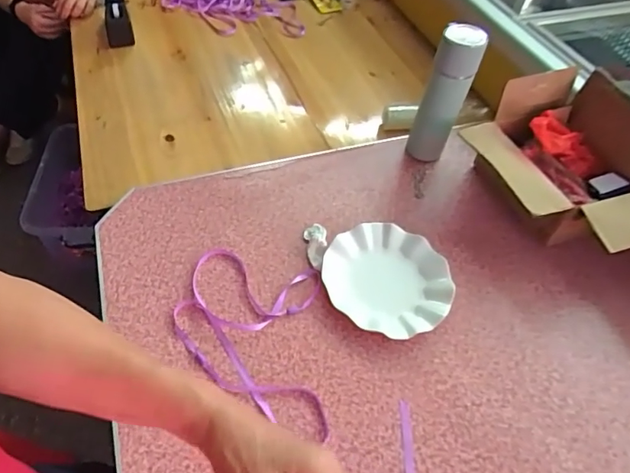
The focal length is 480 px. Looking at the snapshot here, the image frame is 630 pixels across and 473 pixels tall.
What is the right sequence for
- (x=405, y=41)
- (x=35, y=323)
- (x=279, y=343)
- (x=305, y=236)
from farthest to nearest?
(x=405, y=41), (x=305, y=236), (x=279, y=343), (x=35, y=323)

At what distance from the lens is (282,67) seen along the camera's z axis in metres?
1.11

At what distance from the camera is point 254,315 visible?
2.275 feet

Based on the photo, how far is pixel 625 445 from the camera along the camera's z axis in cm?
65.4

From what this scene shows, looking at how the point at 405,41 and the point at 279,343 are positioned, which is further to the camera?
the point at 405,41

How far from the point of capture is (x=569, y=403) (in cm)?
67.6

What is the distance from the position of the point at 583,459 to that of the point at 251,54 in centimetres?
97.4

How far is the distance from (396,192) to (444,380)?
1.088ft

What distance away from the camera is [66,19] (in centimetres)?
117.6

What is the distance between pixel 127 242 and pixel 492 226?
0.59m

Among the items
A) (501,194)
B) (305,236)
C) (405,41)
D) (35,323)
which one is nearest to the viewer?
(35,323)

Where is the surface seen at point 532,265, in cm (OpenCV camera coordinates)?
(32.7, 4.1, 79.1)

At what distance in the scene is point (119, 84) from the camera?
3.414 feet

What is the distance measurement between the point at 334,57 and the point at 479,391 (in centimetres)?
80.1

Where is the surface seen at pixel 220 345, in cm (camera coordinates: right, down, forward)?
(-13.1, 14.7, 66.0)

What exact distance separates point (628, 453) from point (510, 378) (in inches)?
5.58

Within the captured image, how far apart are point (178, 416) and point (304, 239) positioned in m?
0.45

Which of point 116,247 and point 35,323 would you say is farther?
point 116,247

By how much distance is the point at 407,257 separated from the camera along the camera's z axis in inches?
30.47

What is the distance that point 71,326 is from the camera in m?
0.36

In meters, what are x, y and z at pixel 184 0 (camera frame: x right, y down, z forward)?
(-0.354, -0.641, 1.234)

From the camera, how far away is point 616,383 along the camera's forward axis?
70.1cm

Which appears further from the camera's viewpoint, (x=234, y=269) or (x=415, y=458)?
(x=234, y=269)
